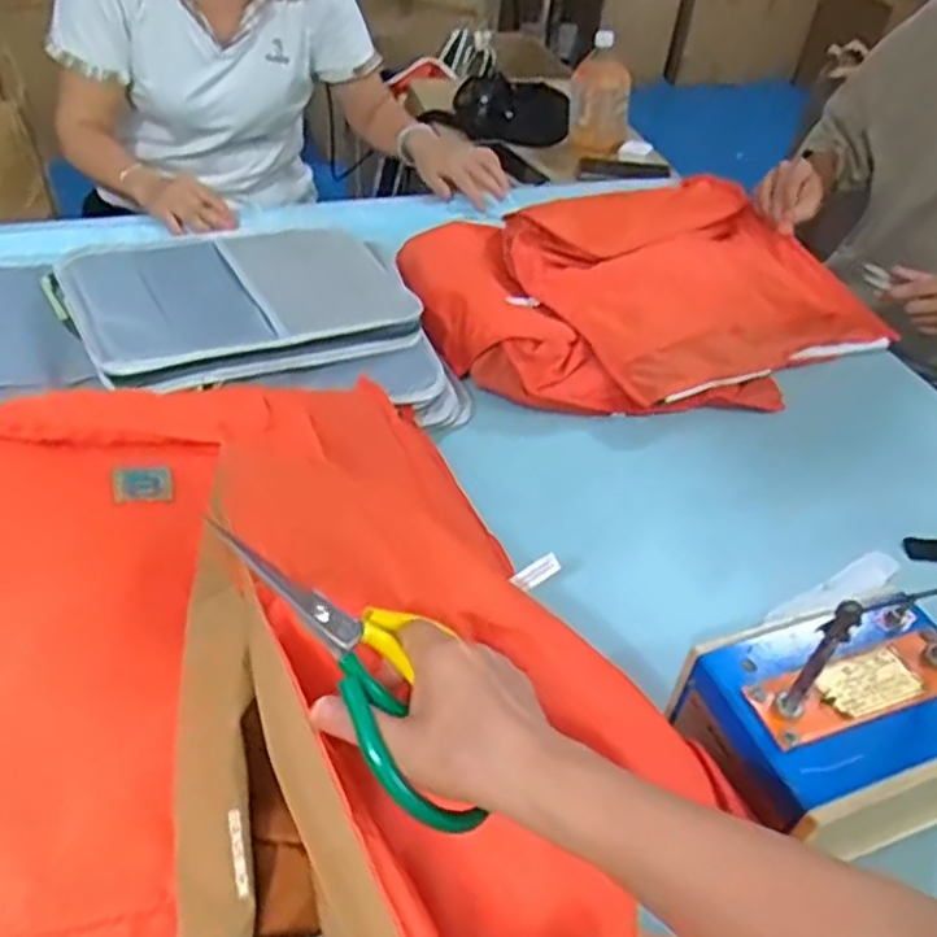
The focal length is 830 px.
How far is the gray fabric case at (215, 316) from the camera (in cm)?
85.1
